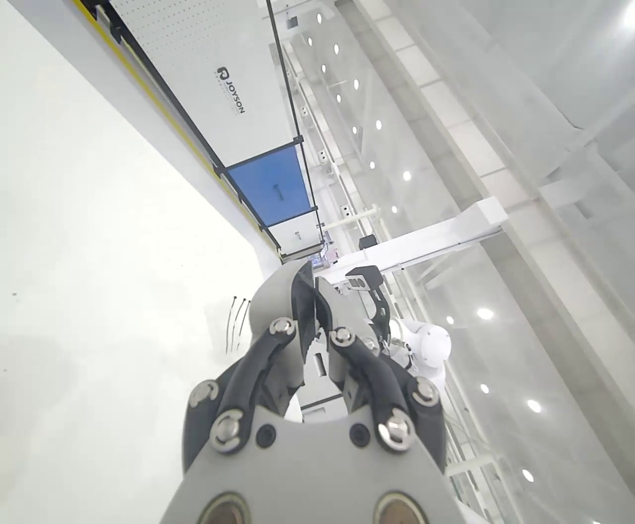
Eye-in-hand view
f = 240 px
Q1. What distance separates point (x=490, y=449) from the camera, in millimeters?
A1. The depth is 3941 millimeters.

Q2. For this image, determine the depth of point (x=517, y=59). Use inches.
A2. Looks like 84.9 inches.

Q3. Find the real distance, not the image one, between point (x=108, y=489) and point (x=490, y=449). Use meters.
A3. Estimated: 5.886 meters.

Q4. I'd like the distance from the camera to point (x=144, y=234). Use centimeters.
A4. Roughly 29.0 centimeters.

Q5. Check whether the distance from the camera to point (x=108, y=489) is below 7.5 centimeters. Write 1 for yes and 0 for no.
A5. 0

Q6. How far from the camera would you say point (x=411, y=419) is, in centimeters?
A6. Looks like 6.7 centimeters.

